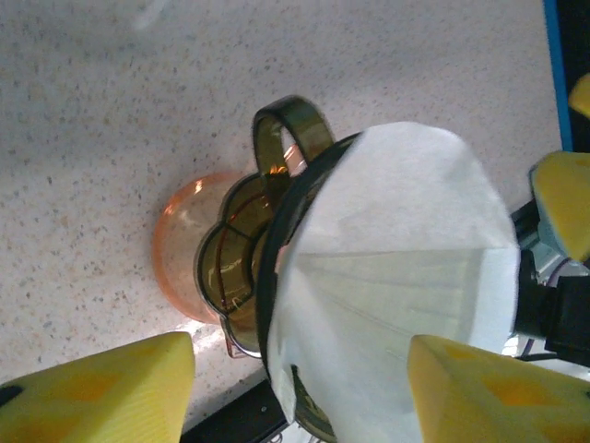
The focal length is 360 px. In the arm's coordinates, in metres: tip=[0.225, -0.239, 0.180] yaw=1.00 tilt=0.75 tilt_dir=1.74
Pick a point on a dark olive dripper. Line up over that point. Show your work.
Dark olive dripper: at (240, 267)
Going straight down, the gripper lands at: (288, 346)
Gap right in the image ~ 0.019 m, ignoring height (the point only appears left of the landing spot because of the viewpoint)
Gap up in the image ~ 0.012 m
Image right, in the arm's axes = (cos(yaw), sin(yaw)) = (cos(1.00), sin(1.00)) = (0.540, 0.841)
Image up, in the arm's axes = (-sin(yaw), cos(yaw)) = (-0.841, 0.540)
Move = gap right * image right + gap up * image up = 0.019 * (0.540, 0.841) + 0.012 * (-0.841, 0.540) = (0.000, 0.022) m
Goal = tip + move = (0.225, -0.239) + (0.000, 0.022) = (0.225, -0.217) m
Length of the move = sqrt(0.000**2 + 0.022**2) = 0.022 m
Lined up before moving (within 0.02 m)? 0.022 >= 0.02, so no
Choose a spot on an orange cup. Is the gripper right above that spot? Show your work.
Orange cup: at (175, 250)
Going straight down, the gripper lands at: (288, 346)
Gap right in the image ~ 0.014 m, ignoring height (the point only appears left of the landing spot because of the viewpoint)
Gap up in the image ~ 0.015 m
Image right, in the arm's axes = (cos(yaw), sin(yaw)) = (cos(1.00), sin(1.00)) = (0.540, 0.841)
Image up, in the arm's axes = (-sin(yaw), cos(yaw)) = (-0.841, 0.540)
Move = gap right * image right + gap up * image up = 0.014 * (0.540, 0.841) + 0.015 * (-0.841, 0.540) = (-0.005, 0.020) m
Goal = tip + move = (0.225, -0.239) + (-0.005, 0.020) = (0.220, -0.219) m
Length of the move = sqrt((-0.005)**2 + 0.020**2) = 0.021 m
Lined up (within 0.02 m)? 0.021 >= 0.02, so no
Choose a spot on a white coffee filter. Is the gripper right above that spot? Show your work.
White coffee filter: at (406, 267)
Going straight down, the gripper lands at: (288, 346)
Gap right in the image ~ 0.071 m
Gap up in the image ~ 0.016 m
Image right, in the arm's axes = (cos(yaw), sin(yaw)) = (cos(1.00), sin(1.00)) = (0.540, 0.841)
Image up, in the arm's axes = (-sin(yaw), cos(yaw)) = (-0.841, 0.540)
Move = gap right * image right + gap up * image up = 0.071 * (0.540, 0.841) + 0.016 * (-0.841, 0.540) = (0.025, 0.068) m
Goal = tip + move = (0.225, -0.239) + (0.025, 0.068) = (0.250, -0.171) m
Length of the move = sqrt(0.025**2 + 0.068**2) = 0.072 m
Lined up (within 0.02 m)? 0.072 >= 0.02, so no
